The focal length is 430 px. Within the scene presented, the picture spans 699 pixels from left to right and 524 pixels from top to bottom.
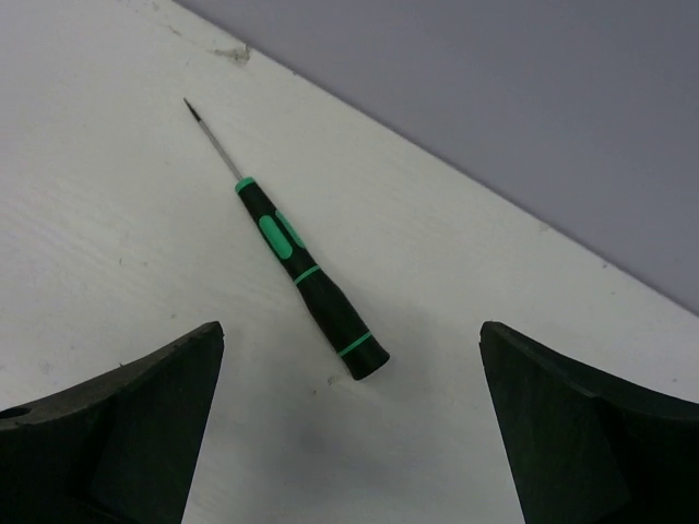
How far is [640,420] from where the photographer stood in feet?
0.215

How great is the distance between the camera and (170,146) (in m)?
0.192

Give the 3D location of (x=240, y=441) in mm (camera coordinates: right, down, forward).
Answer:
(-47, 73, 176)

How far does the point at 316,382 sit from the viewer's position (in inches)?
7.25

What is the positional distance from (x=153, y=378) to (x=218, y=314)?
0.086 metres

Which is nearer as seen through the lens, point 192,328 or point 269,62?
point 192,328

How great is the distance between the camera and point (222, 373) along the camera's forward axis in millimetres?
179

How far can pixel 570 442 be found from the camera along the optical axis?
8.7cm

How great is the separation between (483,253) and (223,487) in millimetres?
153

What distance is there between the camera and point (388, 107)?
0.654 feet

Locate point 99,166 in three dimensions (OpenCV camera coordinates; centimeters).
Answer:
(-11.1, -4.3, 18.6)

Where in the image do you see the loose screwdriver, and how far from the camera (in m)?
(306, 274), 0.178 m

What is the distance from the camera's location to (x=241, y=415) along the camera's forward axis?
17.7cm

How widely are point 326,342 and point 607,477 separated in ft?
0.416

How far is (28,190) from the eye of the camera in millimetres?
180

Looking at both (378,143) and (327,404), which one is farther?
(378,143)
